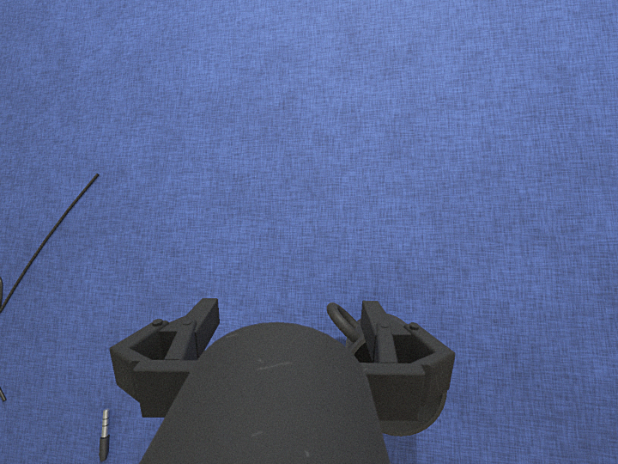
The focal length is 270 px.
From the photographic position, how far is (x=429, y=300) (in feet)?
0.939

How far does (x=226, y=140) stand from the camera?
345 millimetres

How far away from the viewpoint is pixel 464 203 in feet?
0.961

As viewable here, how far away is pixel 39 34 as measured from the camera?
416 mm

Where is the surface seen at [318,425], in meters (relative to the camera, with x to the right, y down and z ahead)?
(0.002, 0.044, 0.060)

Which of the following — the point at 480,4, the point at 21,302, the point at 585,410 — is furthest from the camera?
the point at 21,302

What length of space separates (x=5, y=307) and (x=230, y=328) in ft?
1.067

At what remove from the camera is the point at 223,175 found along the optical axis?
340 mm

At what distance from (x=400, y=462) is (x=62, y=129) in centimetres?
60.2

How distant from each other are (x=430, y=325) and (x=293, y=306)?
0.149m

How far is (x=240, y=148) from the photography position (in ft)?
1.119

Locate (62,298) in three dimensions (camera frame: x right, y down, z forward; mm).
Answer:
(-326, 88, 353)

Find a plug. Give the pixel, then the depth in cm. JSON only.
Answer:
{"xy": [105, 436], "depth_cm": 31.4}

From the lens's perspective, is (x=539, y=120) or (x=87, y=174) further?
(x=87, y=174)

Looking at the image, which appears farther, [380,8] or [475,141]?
[380,8]

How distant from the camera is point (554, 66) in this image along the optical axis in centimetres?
29.6

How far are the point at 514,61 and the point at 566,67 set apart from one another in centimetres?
5.3

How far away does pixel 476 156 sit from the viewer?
0.297 meters
